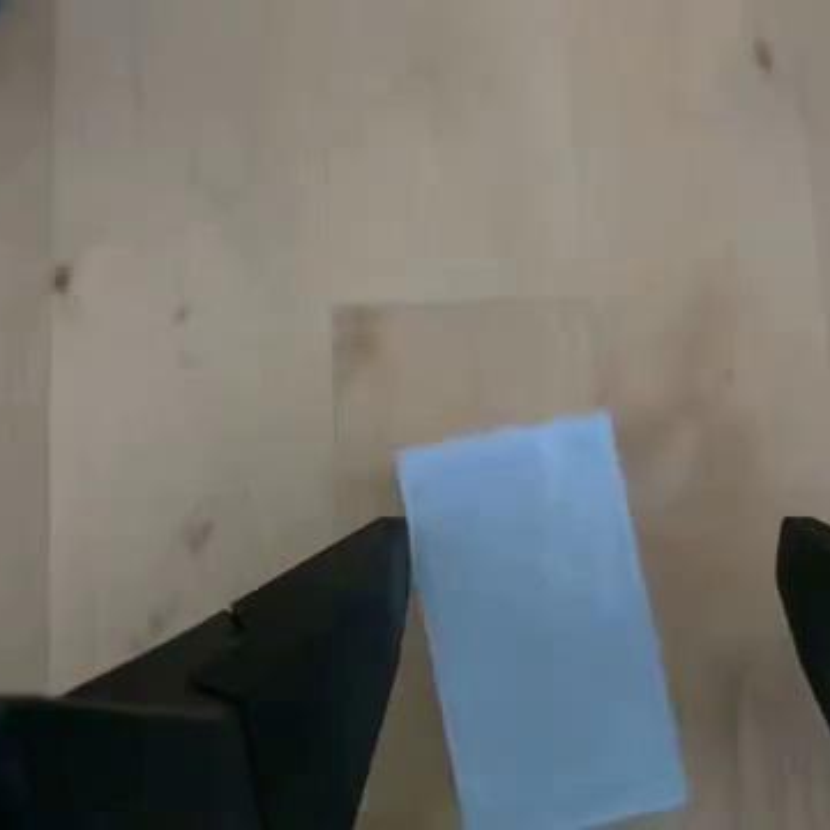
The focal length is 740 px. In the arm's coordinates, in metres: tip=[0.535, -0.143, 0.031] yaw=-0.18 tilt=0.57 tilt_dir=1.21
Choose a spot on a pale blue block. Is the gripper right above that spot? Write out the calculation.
Pale blue block: pixel (540, 612)
Spot straight below the gripper: (584, 545)
Error right in the image ≈ -0.006 m
Error up in the image ≈ -0.009 m
Image right, in the arm's axes = (cos(yaw), sin(yaw)) = (cos(-0.18), sin(-0.18)) = (0.984, -0.179)
Image up, in the arm's axes = (-sin(yaw), cos(yaw)) = (0.179, 0.984)
Move = error right * image right + error up * image up = -0.006 * (0.984, -0.179) + (-0.009) * (0.179, 0.984) = (-0.008, -0.008) m
Goal = tip + move = (0.535, -0.143) + (-0.008, -0.008) = (0.527, -0.151) m
Length of the move = sqrt((-0.008)^2 + (-0.008)^2) = 0.011 m
Lined up (within 0.02 m)? 0.011 < 0.02, so yes
